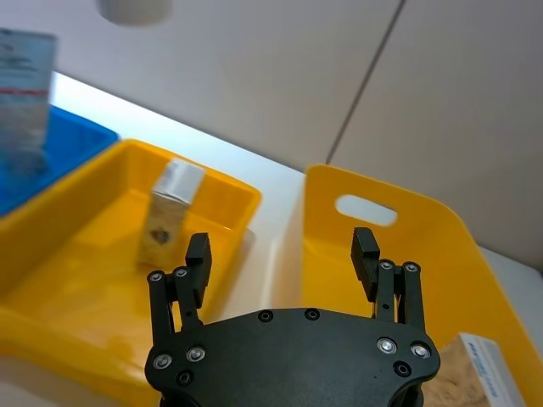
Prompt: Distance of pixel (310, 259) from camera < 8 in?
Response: no

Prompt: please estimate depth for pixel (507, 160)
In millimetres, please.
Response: Somewhere near 471 mm.

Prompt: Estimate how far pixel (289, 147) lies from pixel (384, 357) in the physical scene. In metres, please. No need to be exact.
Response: Approximately 0.49 m.

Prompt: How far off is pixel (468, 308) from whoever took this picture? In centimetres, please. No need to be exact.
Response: Approximately 33 cm.

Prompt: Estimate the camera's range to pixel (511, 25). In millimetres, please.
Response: Its depth is about 385 mm.

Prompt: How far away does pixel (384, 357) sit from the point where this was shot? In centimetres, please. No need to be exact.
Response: Around 10 cm.

